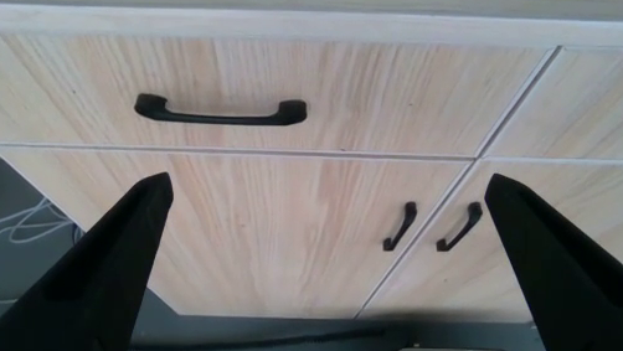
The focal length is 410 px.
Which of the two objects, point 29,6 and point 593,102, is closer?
point 29,6

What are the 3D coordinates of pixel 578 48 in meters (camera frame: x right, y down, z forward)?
(0.169, -0.079, 0.273)

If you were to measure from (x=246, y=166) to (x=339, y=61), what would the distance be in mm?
152

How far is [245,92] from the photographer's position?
308 millimetres

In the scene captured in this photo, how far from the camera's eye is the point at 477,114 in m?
0.328

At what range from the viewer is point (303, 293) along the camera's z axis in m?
0.777

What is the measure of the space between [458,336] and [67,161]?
0.950 m

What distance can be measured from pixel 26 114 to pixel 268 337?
79.0 centimetres

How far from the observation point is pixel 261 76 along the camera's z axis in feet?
0.964

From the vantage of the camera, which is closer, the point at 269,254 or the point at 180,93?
the point at 180,93

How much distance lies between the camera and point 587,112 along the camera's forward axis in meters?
0.326

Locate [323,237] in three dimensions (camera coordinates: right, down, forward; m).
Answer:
(0.016, 0.081, 0.540)

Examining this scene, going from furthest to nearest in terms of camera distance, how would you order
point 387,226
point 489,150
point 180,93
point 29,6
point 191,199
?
point 387,226, point 191,199, point 489,150, point 180,93, point 29,6

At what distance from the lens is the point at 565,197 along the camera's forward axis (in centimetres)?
44.7

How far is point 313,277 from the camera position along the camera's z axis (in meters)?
0.688

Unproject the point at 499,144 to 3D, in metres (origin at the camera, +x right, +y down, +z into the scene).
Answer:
(0.160, -0.026, 0.362)

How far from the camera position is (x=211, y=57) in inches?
10.98

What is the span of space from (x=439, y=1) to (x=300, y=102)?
4.45 inches

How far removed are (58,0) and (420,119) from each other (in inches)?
10.03

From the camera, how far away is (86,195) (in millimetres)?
443

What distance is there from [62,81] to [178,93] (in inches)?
3.17

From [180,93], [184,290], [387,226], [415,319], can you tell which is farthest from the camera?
[415,319]
